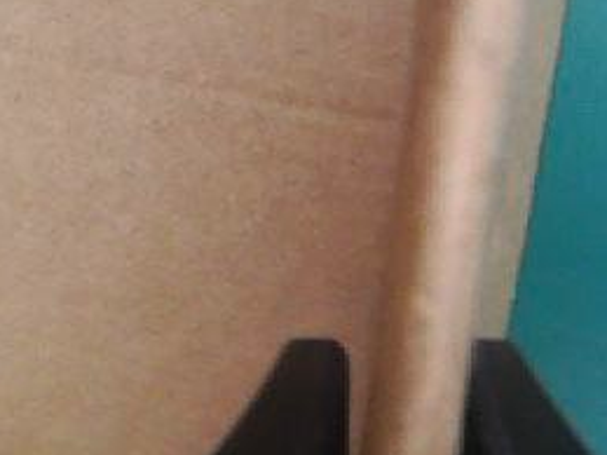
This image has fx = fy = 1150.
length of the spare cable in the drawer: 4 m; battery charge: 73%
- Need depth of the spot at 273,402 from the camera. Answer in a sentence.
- The depth is 0.105 metres.
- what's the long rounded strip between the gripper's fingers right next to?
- it's right next to a flat brown surface that looks like cardboard.
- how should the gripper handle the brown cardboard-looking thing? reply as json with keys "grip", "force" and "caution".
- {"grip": "pinch the edge between the two fingers", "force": "light to moderate", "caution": "avoid crushing or creasing it"}
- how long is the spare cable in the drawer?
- 4 m
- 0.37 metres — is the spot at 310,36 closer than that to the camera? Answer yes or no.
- yes
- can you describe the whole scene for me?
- it's a blurry close-up of a brown, cardboard-looking surface with a faint crease across it and a long rounded strip running down its right side. two dark gripper fingers come in from the bottom, one on each side of the strip. there's a plain teal area along the right edge.
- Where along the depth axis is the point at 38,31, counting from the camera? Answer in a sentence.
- It's about 0.179 metres away.
